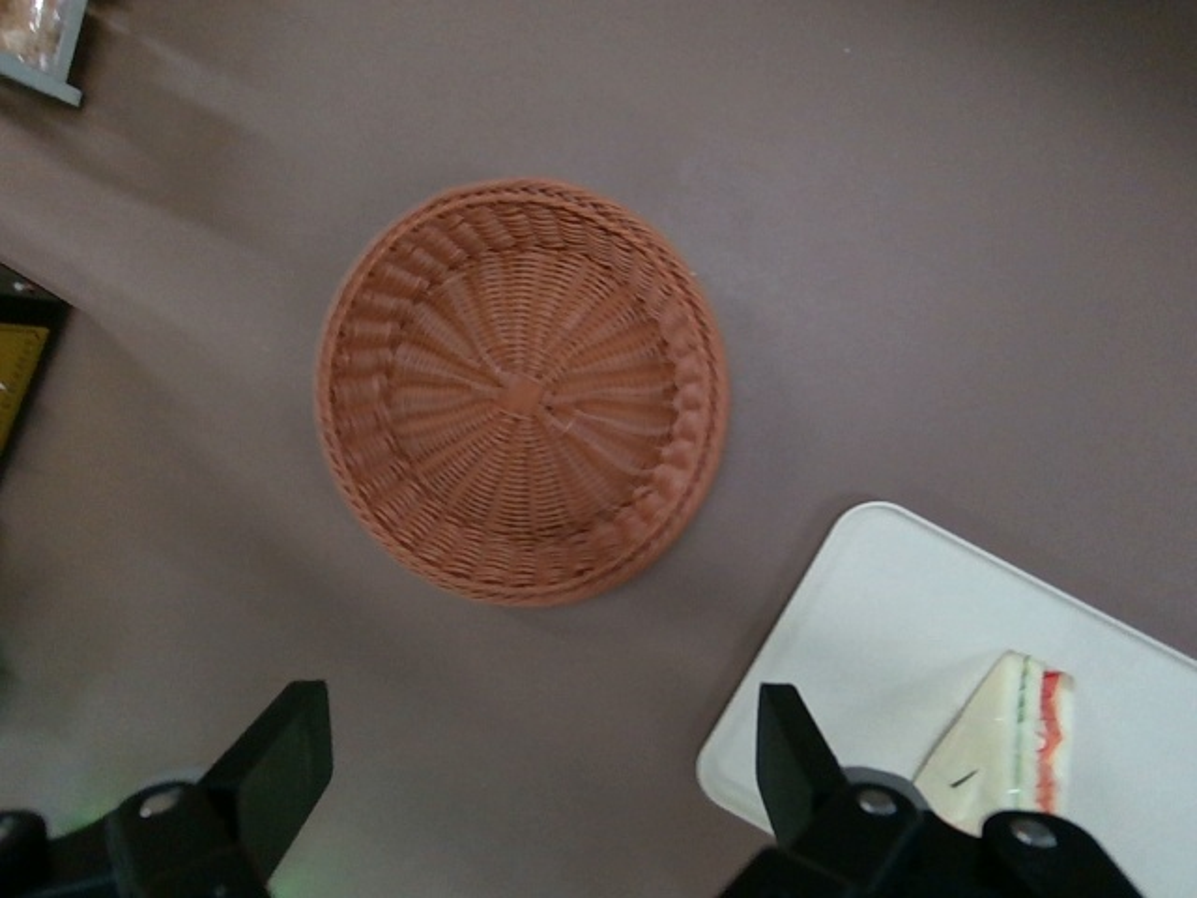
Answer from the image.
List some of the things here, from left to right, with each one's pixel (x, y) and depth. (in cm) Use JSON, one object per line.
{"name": "black and yellow box", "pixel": [32, 318], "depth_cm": 56.9}
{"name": "brown wicker basket", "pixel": [522, 395], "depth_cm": 53.6}
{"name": "white tray", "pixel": [896, 618], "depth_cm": 52.7}

